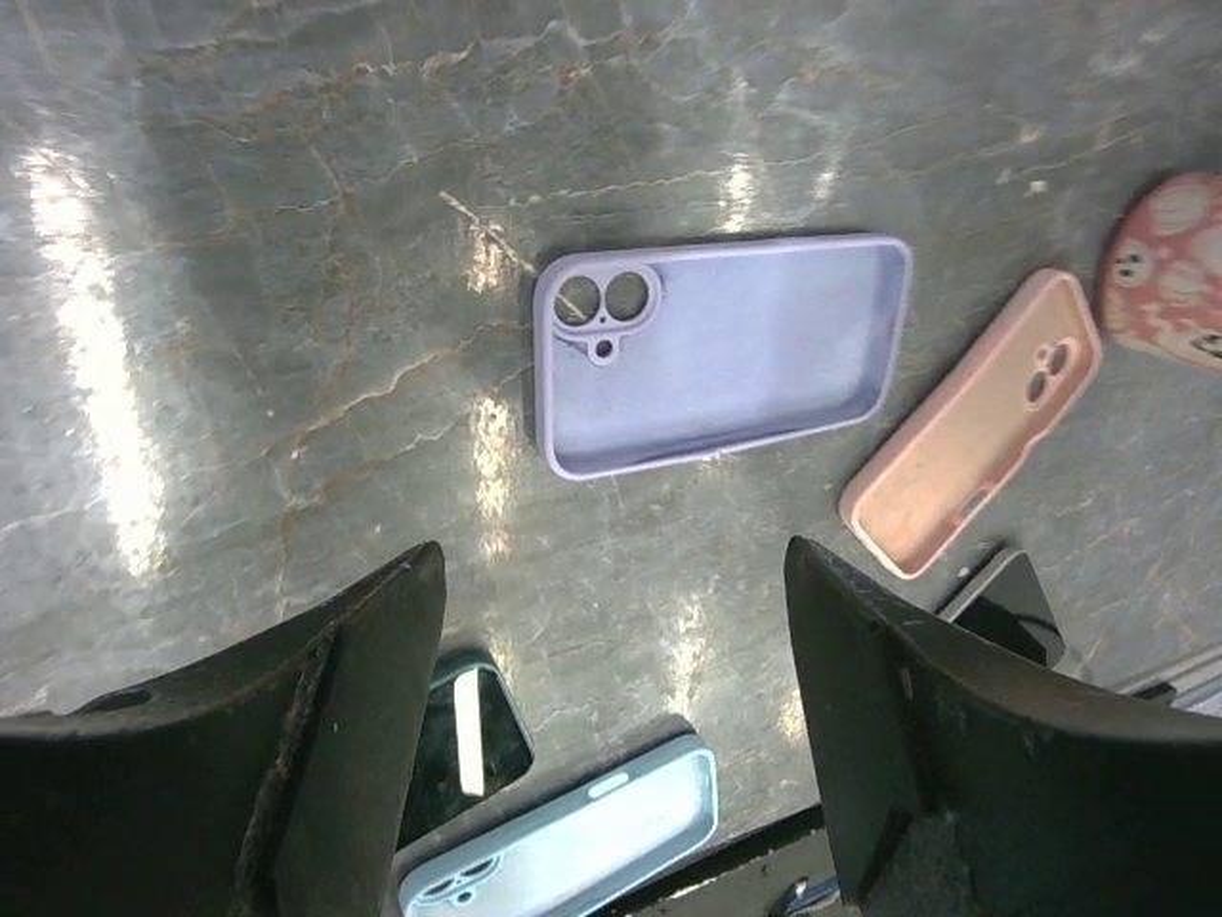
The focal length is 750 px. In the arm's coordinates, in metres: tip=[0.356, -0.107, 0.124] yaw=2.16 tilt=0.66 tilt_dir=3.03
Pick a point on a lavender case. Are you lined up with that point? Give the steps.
Lavender case: pixel (694, 352)
Where the gripper would land if lowered straight down: (465, 405)
Error right in the picture ≈ 0.085 m
Error up in the picture ≈ 0.008 m
Picture right, in the arm's axes = (cos(yaw), sin(yaw)) = (cos(2.16), sin(2.16)) = (-0.556, 0.831)
Picture up, in the arm's axes = (-sin(yaw), cos(yaw)) = (-0.831, -0.556)
Move = error right · picture right + error up · picture up = 0.085 · (-0.556, 0.831) + 0.008 · (-0.831, -0.556) = (-0.054, 0.066) m
Goal = tip + move = (0.356, -0.107) + (-0.054, 0.066) = (0.302, -0.041) m
Length of the move = √((-0.054)² + 0.066²) = 0.085 m
Lined up (within 0.02 m)? 0.085 ≥ 0.02, so no
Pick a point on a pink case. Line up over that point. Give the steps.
Pink case: pixel (1033, 362)
Where the gripper would land if lowered straight down: (465, 405)
Error right in the picture ≈ 0.278 m
Error up in the picture ≈ -0.018 m, after correcting for the viewing angle (in raw pixels, the point is above the landing spot)
Picture right, in the arm's axes = (cos(yaw), sin(yaw)) = (cos(2.16), sin(2.16)) = (-0.556, 0.831)
Picture up, in the arm's axes = (-sin(yaw), cos(yaw)) = (-0.831, -0.556)
Move = error right · picture right + error up · picture up = 0.278 · (-0.556, 0.831) + (-0.018) · (-0.831, -0.556) = (-0.140, 0.241) m
Goal = tip + move = (0.356, -0.107) + (-0.140, 0.241) = (0.216, 0.134) m
Length of the move = √((-0.140)² + 0.241²) = 0.279 m
Lined up before moving (within 0.02 m)? 0.279 ≥ 0.02, so no
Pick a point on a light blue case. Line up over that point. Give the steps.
Light blue case: pixel (566, 858)
Where the gripper would land if lowered straight down: (465, 405)
Error right in the picture ≈ 0.032 m
Error up in the picture ≈ -0.232 m
Picture right, in the arm's axes = (cos(yaw), sin(yaw)) = (cos(2.16), sin(2.16)) = (-0.556, 0.831)
Picture up, in the arm's axes = (-sin(yaw), cos(yaw)) = (-0.831, -0.556)
Move = error right · picture right + error up · picture up = 0.032 · (-0.556, 0.831) + (-0.232) · (-0.831, -0.556) = (0.175, 0.156) m
Goal = tip + move = (0.356, -0.107) + (0.175, 0.156) = (0.531, 0.049) m
Length of the move = √(0.175² + 0.156²) = 0.234 m
Lined up before moving (within 0.02 m)? 0.234 ≥ 0.02, so no
